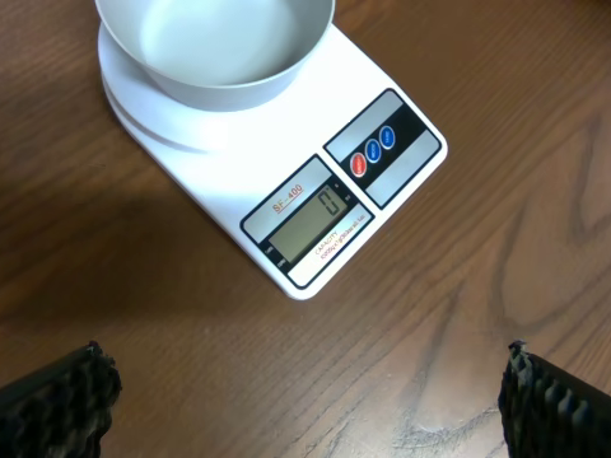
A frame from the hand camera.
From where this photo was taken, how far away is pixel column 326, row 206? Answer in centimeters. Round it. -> 26 centimeters
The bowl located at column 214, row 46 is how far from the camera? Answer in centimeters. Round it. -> 25 centimeters
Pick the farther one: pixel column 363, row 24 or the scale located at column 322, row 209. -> Pixel column 363, row 24
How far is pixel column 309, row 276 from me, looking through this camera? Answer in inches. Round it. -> 10 inches
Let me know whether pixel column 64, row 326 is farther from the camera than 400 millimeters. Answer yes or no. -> No
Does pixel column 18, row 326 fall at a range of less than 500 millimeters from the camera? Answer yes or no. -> Yes
